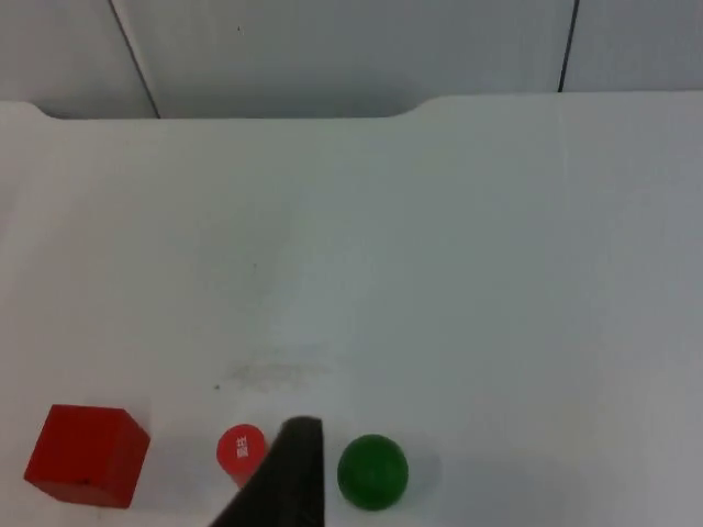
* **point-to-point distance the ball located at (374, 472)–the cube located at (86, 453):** 17.2 cm
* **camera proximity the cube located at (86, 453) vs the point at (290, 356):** The cube located at (86, 453)
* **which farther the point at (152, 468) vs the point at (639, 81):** The point at (639, 81)
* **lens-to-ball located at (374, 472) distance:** 39.4 cm
